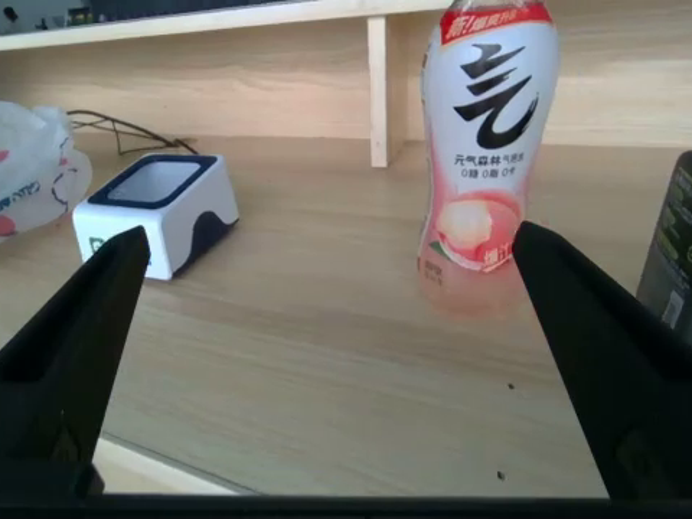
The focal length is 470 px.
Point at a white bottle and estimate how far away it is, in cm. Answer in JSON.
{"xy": [492, 59], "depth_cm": 21.7}
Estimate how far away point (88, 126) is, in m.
0.868
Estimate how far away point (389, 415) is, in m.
0.249
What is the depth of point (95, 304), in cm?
9.3
